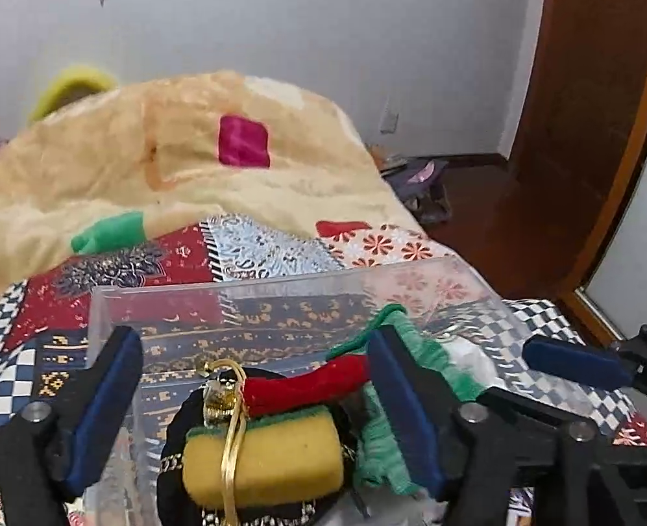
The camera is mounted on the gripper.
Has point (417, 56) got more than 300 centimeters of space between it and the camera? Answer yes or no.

No.

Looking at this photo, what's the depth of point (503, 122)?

205.9 centimeters.

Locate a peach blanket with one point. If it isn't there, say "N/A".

(158, 161)

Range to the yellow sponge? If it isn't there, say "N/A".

13.9 centimeters.

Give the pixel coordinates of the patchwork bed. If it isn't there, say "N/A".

(385, 245)

